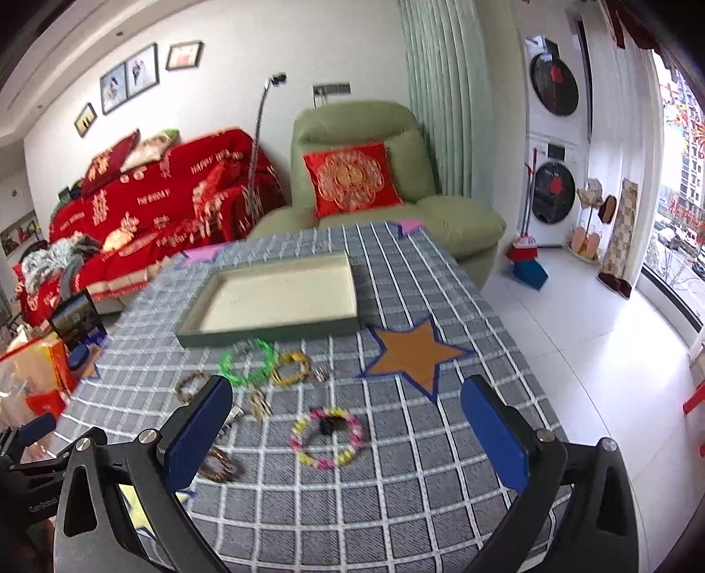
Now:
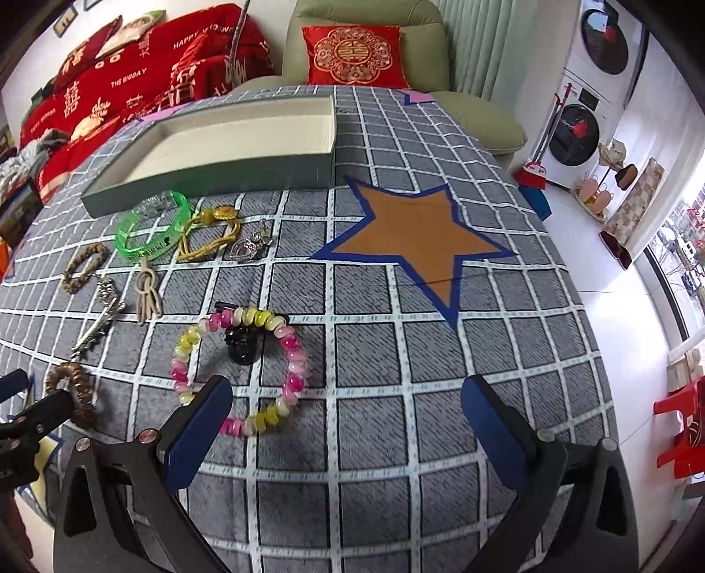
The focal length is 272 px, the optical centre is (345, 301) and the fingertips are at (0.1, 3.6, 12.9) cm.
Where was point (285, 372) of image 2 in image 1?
[350, 435]
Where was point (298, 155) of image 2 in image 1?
[336, 319]
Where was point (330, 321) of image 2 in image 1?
[369, 410]
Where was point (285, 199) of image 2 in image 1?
[332, 344]
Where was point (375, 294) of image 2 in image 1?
[391, 394]
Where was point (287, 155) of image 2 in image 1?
[330, 319]
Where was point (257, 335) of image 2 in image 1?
[334, 420]
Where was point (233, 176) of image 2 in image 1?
[298, 331]
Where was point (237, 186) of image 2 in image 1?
[299, 335]
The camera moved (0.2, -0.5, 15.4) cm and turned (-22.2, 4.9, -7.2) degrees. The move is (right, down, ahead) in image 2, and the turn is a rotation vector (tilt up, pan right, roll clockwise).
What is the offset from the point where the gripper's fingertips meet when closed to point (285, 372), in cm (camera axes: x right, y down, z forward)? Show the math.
Same point in image 1: (350, 435)
Lens distortion: too large to triangulate
Estimated depth: about 13.4 cm
Right of the camera: about -3.1 cm
Down from the camera: about 3.7 cm
From the fingertips = (right, down, depth) - fingertips = (-3.1, 3.7, 13.4) - (0.1, 3.6, 12.9) = (-3.2, 0.1, 0.5) cm
Between the fingers? maybe
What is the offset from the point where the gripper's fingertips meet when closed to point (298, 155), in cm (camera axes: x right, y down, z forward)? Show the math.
Same point in image 1: (336, 319)
Lens distortion: too large to triangulate
Estimated depth: about 18.8 cm
Right of the camera: about -3.7 cm
Down from the camera: about -11.3 cm
From the fingertips = (right, down, depth) - fingertips = (-3.7, -11.3, 18.8) - (0.1, 3.6, 12.9) = (-3.8, -14.9, 5.9) cm
Between the fingers? no
